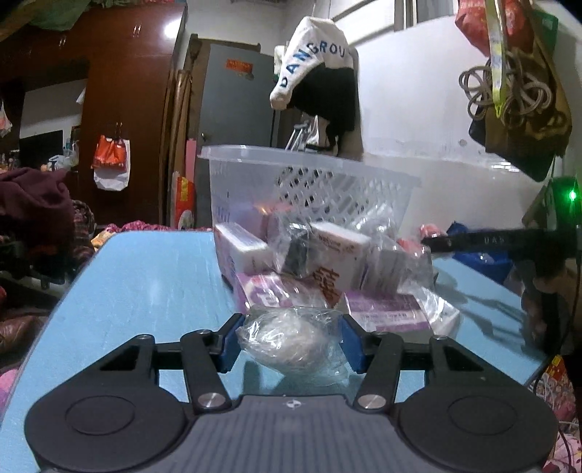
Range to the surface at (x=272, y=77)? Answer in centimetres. About 232.9 cm from the camera.
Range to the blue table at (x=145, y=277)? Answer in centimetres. About 24.4 cm from the camera.
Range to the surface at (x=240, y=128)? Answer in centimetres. About 243.4 cm from the camera.
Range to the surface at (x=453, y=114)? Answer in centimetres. About 75.7 cm from the camera.
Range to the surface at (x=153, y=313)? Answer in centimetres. About 19.1 cm from the camera.
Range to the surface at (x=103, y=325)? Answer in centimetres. About 16.3 cm from the camera.
